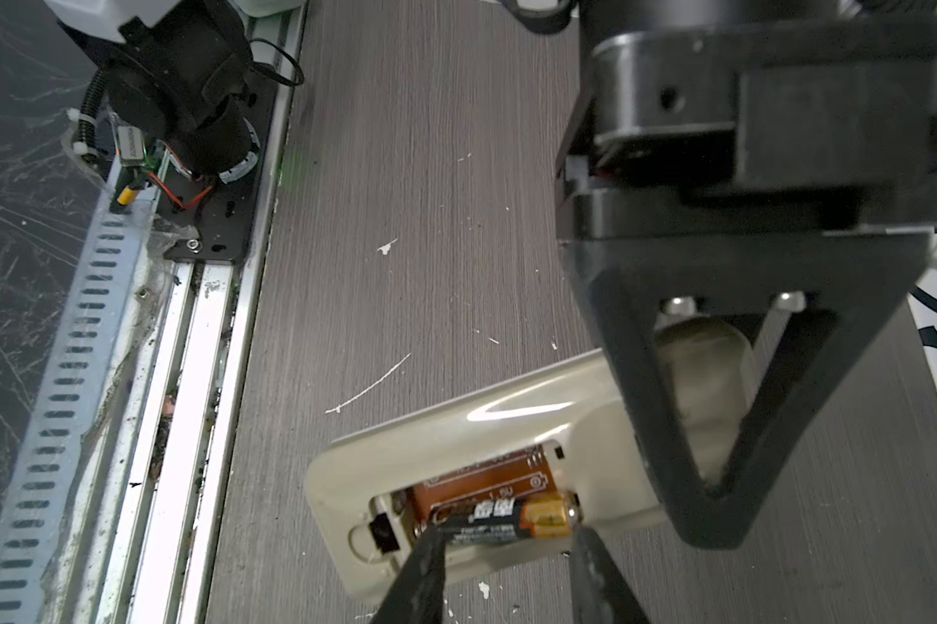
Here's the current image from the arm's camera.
What forward advance puts the fingertips level with the battery at <482, 529> in cm? Digits only.
Answer: 2.4
how far sideways is the battery at <482, 529> from the tool tip
Report lengths in cm.
Answer: 0.7 to the left
